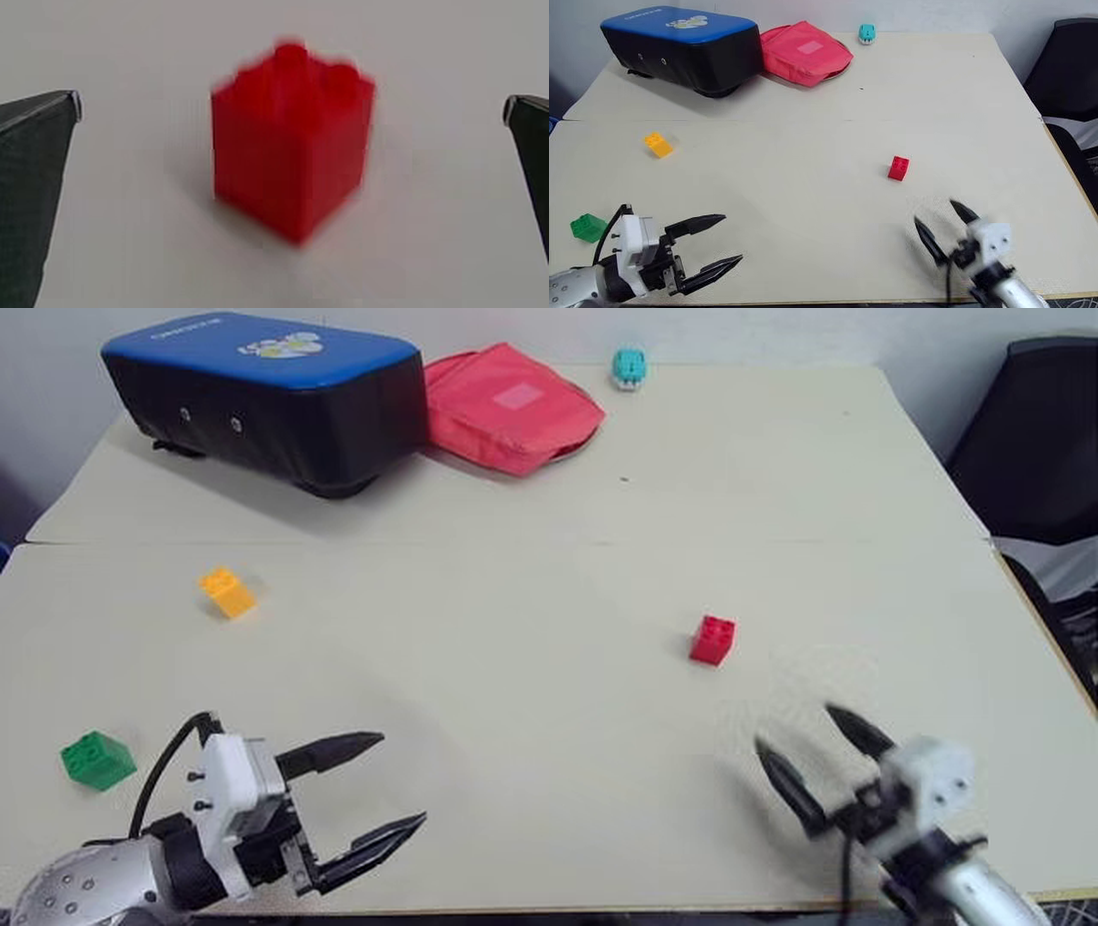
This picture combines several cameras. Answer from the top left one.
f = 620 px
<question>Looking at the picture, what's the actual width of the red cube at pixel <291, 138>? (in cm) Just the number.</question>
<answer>5.0</answer>
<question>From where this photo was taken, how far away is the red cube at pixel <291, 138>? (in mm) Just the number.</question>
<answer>151</answer>
